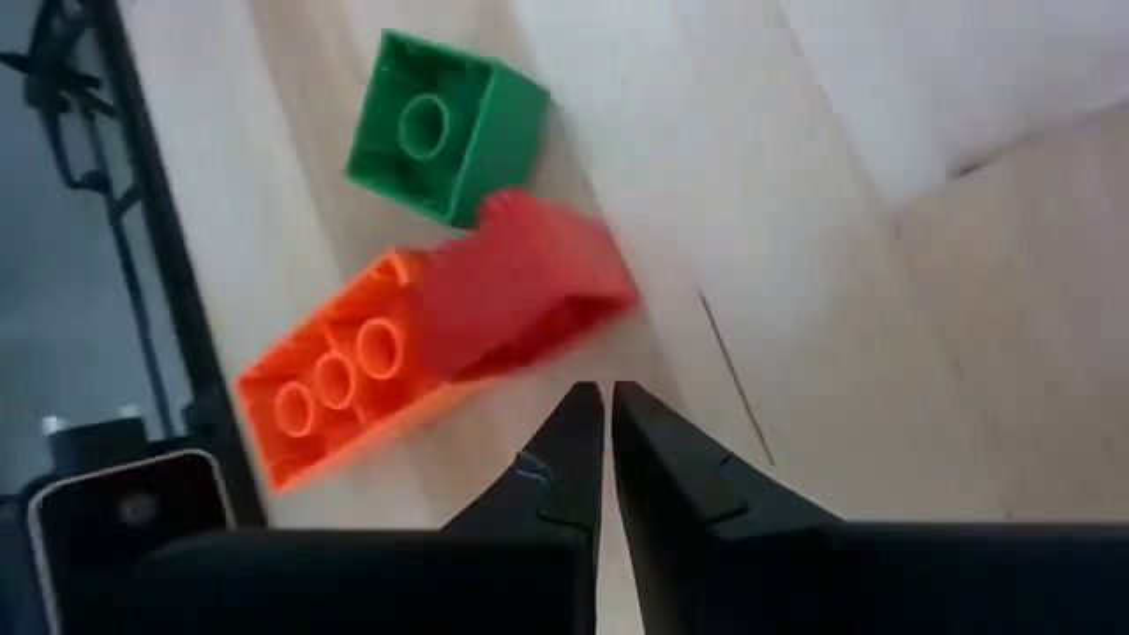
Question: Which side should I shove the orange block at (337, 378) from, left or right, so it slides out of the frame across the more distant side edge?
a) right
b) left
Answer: b)

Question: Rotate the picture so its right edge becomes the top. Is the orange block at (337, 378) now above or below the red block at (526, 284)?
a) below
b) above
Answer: a)

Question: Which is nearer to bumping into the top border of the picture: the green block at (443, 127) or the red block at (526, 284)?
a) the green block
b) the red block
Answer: a)

